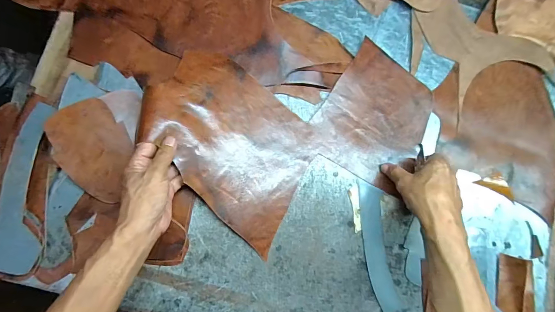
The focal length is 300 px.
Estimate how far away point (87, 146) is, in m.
0.413
